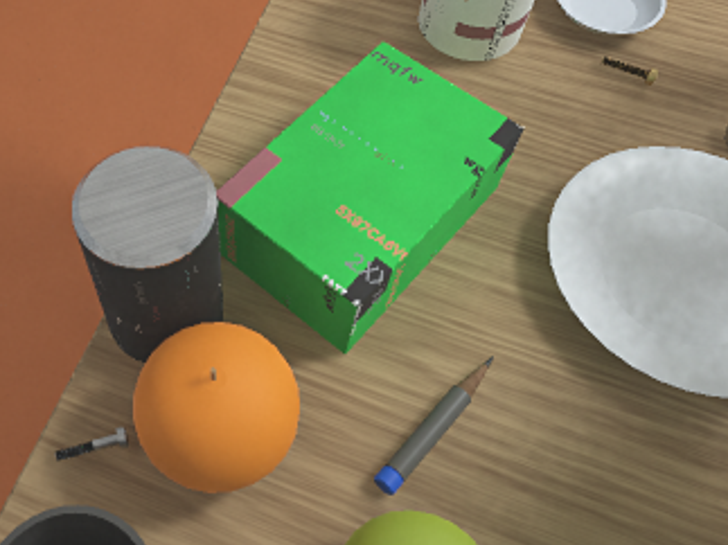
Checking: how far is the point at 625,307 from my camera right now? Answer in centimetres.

50.1 cm.

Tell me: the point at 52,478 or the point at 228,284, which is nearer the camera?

The point at 52,478.

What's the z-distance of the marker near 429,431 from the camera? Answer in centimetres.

44.2 cm.

